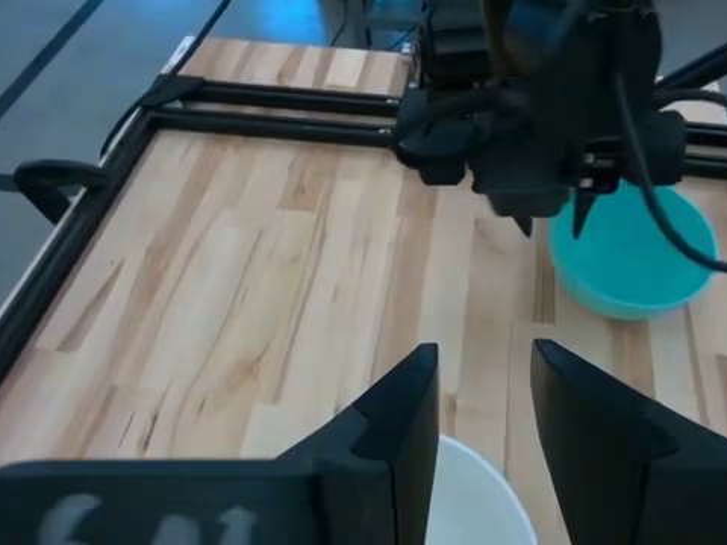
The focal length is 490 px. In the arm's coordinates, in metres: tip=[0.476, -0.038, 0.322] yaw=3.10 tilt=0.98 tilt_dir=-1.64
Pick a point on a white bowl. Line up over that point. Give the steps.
White bowl: at (479, 515)
Where the gripper would land: (444, 525)
Gap right in the picture ≈ 0.019 m
Gap up in the picture ≈ 0.004 m
Picture right, in the arm's axes = (cos(yaw), sin(yaw)) = (cos(3.10), sin(3.10)) = (-0.999, 0.042)
Picture up, in the arm's axes = (-sin(yaw), cos(yaw)) = (-0.042, -0.999)
Move = gap right × picture right + gap up × picture up = 0.019 × (-0.999, 0.042) + 0.004 × (-0.042, -0.999) = (-0.019, -0.003) m
Target = tip + move = (0.476, -0.038) + (-0.019, -0.003) = (0.457, -0.041) m
Length of the move = √((-0.019)² + (-0.003)²) = 0.019 m
Already lined up (within 0.02 m)? 0.019 < 0.02, so yes
